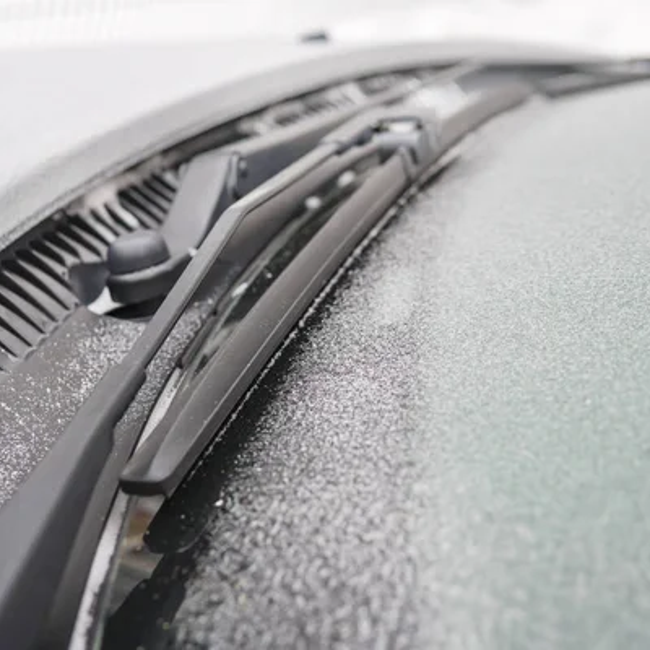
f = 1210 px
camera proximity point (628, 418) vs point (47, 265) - point (628, 418)
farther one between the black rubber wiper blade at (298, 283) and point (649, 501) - the black rubber wiper blade at (298, 283)
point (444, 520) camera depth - 47 cm
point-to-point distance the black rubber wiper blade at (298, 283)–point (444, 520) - 19 cm
